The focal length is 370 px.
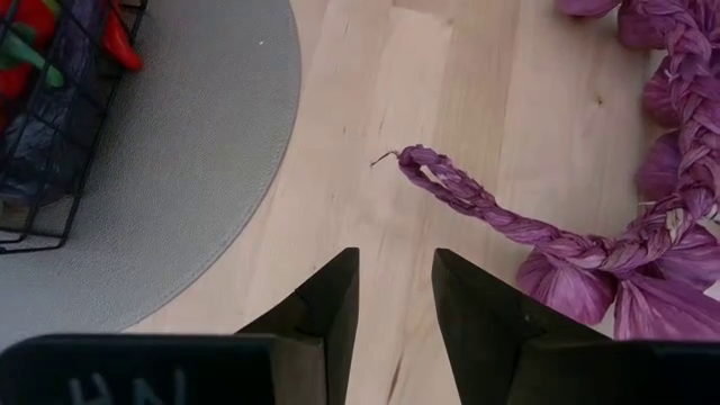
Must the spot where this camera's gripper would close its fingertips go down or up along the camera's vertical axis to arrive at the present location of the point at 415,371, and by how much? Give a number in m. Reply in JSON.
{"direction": "down", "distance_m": 0.083}

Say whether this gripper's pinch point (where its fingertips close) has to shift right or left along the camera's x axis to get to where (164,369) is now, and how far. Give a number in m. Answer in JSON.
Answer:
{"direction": "left", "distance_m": 0.029}

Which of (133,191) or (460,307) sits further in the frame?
(133,191)

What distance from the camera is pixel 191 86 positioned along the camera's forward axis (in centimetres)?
27.9

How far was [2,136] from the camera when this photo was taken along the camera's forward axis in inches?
7.54

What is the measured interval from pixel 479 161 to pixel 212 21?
240 mm

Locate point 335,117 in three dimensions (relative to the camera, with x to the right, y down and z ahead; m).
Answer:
(-0.020, -0.065, 0.269)

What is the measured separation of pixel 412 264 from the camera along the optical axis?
0.803 feet

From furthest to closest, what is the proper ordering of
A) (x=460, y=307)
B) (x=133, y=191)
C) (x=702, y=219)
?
(x=133, y=191)
(x=702, y=219)
(x=460, y=307)

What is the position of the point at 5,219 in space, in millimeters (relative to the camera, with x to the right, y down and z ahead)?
(-230, 9, 231)

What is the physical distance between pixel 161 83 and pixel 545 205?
0.963 ft

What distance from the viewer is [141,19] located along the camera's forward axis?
286 millimetres

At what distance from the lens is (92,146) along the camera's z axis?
25.0 centimetres

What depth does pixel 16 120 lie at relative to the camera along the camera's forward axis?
0.635ft

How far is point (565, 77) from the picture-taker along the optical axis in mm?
268

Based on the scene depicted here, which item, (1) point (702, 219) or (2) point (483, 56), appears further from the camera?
(2) point (483, 56)

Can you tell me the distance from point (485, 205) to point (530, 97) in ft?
0.433

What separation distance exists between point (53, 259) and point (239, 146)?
5.38 inches

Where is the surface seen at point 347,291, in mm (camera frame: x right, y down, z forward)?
(-4, 19, 79)

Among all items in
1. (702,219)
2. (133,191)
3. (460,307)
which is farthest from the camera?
(133,191)

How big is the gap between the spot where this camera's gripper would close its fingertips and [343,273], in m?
0.027

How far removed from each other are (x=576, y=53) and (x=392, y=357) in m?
0.258

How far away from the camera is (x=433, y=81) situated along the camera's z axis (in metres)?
0.269

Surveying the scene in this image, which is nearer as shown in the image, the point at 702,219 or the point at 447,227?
the point at 702,219

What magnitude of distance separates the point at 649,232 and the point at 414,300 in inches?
5.27

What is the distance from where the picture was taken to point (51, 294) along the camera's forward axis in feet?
0.730

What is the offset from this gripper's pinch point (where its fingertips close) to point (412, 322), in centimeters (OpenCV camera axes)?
(2.1, 5.5, 12.3)
